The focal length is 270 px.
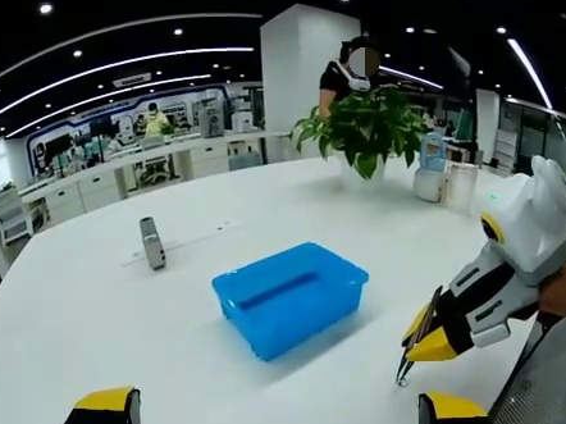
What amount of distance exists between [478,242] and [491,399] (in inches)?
15.97

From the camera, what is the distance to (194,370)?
0.826 ft

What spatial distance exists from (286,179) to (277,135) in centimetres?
211.1

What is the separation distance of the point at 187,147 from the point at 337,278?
2.406 m

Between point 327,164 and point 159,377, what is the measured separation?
3.451 ft

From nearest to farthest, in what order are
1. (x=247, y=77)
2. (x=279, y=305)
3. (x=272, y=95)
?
(x=279, y=305), (x=272, y=95), (x=247, y=77)

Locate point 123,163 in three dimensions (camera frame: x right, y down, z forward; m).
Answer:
(-1.472, -0.515, 2.195)

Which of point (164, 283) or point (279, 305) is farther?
point (164, 283)

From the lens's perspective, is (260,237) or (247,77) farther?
(247,77)

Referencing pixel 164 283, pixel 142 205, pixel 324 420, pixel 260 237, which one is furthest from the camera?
pixel 142 205

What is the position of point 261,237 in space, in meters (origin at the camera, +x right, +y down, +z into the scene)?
(-0.043, 0.052, 0.547)

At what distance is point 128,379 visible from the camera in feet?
0.761

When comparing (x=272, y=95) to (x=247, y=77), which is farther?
(x=247, y=77)

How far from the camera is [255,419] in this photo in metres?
0.197

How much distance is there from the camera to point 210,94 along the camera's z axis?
4.913 m

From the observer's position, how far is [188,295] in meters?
0.383

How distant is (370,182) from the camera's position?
793mm

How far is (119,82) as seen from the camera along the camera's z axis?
3854 millimetres

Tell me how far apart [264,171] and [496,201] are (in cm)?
98.8

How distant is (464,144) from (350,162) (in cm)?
151.3

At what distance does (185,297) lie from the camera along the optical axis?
0.377 metres

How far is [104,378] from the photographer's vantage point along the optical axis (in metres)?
0.228

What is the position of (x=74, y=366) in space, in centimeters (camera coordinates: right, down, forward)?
(-28.4, 19.1, 23.6)
